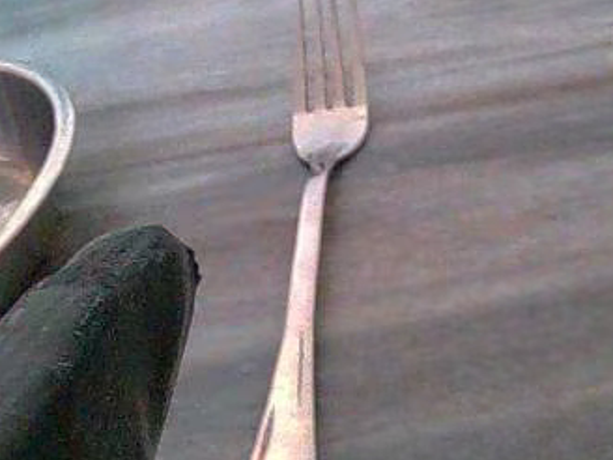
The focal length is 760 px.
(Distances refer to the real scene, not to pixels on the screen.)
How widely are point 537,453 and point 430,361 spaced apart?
29 mm

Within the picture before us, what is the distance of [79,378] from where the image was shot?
0.069 meters

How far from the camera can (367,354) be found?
0.156m

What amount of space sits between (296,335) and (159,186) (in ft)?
0.263

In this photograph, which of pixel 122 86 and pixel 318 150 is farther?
pixel 122 86

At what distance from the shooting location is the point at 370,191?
0.197m

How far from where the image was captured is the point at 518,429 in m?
0.133

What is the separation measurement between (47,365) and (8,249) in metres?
0.113

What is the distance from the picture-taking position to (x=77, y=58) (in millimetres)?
312

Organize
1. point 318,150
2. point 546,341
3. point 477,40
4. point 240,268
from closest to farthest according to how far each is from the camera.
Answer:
point 546,341
point 240,268
point 318,150
point 477,40

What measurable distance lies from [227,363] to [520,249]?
0.070m

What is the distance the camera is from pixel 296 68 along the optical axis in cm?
26.0

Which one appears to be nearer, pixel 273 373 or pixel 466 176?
pixel 273 373

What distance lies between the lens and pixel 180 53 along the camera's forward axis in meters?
0.292

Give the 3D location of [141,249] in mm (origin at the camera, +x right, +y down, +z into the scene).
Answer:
(-20, 2, 91)

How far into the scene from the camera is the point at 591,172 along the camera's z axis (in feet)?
0.598

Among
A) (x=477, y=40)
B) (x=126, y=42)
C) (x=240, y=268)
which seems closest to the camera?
(x=240, y=268)

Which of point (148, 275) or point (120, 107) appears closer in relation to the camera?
point (148, 275)

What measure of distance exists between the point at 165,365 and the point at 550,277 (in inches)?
3.86

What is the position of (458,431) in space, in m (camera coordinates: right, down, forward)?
(0.028, 0.037, 0.136)

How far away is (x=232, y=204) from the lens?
0.677 feet

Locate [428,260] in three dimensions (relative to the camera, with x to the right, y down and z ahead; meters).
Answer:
(0.028, 0.007, 0.172)

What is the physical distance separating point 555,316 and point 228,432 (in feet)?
0.228
